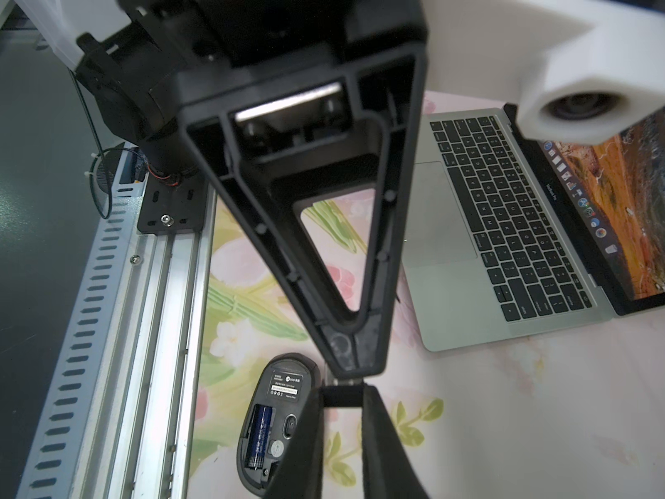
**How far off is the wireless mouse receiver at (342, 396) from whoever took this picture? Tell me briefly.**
In camera coordinates, the wireless mouse receiver at (342, 396) has a depth of 8.8 centimeters.

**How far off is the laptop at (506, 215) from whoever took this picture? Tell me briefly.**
In camera coordinates, the laptop at (506, 215) has a depth of 34.1 centimeters.

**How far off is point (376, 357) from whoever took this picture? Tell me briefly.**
In camera coordinates, point (376, 357) has a depth of 7.9 centimeters.

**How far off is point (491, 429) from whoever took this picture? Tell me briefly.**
In camera coordinates, point (491, 429) has a depth of 25.8 centimeters.

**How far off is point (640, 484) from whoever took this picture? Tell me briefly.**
In camera coordinates, point (640, 484) has a depth of 24.2 centimeters.

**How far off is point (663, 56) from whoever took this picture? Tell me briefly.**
In camera coordinates, point (663, 56) has a depth of 6.6 centimeters.

